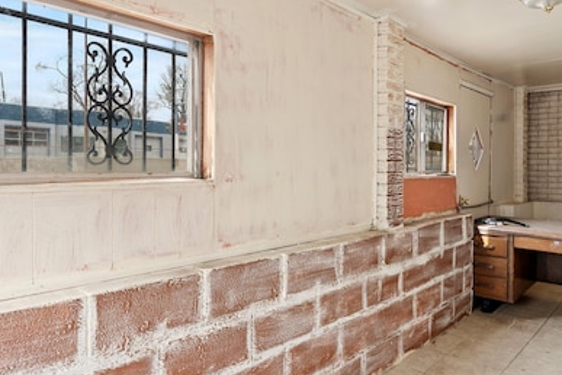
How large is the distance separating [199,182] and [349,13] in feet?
5.82

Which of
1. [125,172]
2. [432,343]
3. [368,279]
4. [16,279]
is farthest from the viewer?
[432,343]

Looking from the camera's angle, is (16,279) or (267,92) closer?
(16,279)

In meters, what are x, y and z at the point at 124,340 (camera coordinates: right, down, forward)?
(-0.64, 0.63, 1.80)

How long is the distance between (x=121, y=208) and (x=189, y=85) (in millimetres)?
748

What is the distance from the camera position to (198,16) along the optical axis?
211 centimetres

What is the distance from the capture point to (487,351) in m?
3.53

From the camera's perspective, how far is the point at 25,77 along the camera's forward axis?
68.8 inches

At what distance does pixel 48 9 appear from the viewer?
5.81ft

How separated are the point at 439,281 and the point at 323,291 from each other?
5.42 ft

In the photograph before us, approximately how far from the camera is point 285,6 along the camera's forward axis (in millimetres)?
2560

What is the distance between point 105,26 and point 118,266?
3.51 ft

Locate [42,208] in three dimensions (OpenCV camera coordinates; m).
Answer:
(-0.91, 0.08, 1.67)

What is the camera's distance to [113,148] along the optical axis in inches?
78.6

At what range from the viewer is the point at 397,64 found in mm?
3349

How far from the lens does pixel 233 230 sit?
90.9 inches

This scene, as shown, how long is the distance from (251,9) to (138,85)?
78 cm

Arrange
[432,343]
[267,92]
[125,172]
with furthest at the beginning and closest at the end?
[432,343] → [267,92] → [125,172]

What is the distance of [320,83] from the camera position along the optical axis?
2804mm

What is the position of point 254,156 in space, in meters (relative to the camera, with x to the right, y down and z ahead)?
(-0.14, -0.18, 2.41)

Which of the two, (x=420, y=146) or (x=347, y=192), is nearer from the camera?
(x=347, y=192)

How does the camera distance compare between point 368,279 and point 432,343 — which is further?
point 432,343

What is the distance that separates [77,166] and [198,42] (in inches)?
34.3
